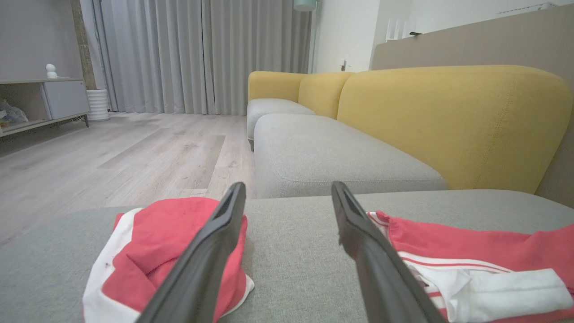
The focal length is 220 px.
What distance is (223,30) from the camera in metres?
2.951

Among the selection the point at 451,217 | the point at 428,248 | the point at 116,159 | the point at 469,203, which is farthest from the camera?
the point at 116,159

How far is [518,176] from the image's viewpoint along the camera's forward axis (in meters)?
0.631

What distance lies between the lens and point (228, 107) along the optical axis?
3.331 meters

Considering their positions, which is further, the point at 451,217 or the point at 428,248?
the point at 451,217

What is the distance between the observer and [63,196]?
1.000 metres

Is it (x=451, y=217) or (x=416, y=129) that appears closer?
(x=451, y=217)

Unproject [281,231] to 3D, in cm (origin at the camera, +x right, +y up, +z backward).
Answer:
(-0.8, -8.2, -29.7)

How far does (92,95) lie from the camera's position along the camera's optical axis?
229.9cm

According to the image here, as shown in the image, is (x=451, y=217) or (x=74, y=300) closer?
(x=74, y=300)

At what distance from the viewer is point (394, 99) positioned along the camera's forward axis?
3.212ft

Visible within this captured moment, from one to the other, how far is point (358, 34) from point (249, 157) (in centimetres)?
140.8

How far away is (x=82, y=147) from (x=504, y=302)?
2.283m

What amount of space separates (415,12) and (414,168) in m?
1.555

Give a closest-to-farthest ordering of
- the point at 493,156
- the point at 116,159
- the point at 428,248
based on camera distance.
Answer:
the point at 428,248 → the point at 493,156 → the point at 116,159

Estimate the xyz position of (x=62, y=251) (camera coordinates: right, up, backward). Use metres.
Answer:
(-0.269, -0.096, -0.247)

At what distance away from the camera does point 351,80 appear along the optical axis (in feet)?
4.665

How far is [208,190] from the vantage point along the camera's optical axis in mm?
1147

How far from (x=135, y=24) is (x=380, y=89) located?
3307 millimetres

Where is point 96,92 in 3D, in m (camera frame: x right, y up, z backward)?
(-2.099, 0.868, -2.316)

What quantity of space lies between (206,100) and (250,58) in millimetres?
891

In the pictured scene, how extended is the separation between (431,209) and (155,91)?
11.868ft

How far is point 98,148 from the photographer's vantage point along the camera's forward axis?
63.84 inches
